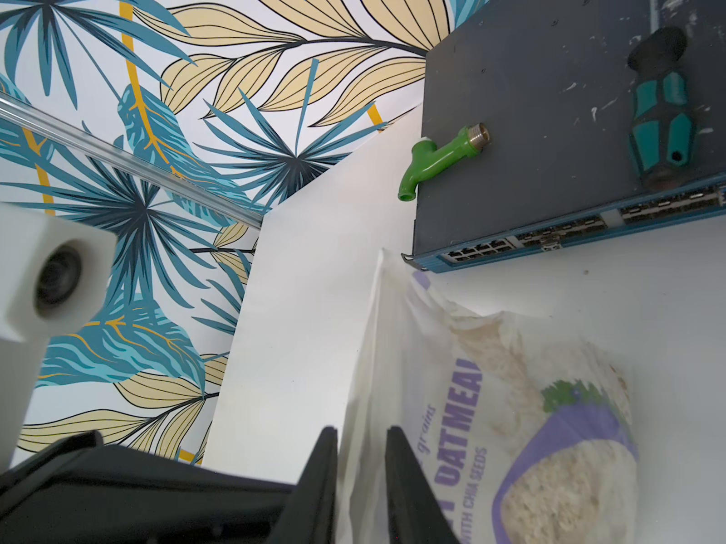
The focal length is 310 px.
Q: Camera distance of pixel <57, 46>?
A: 48.5 centimetres from the camera.
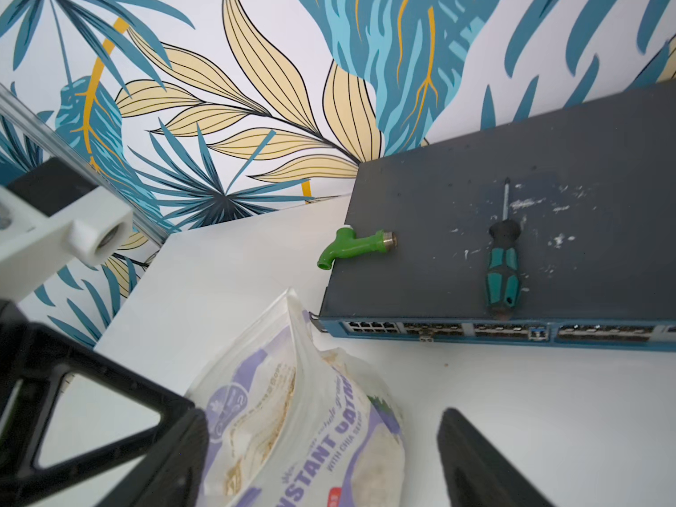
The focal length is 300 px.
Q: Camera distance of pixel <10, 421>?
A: 10.7 centimetres from the camera.
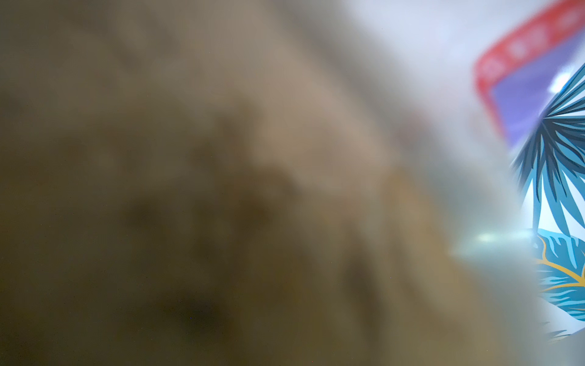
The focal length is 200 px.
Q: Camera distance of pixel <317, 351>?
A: 6.1 centimetres from the camera.
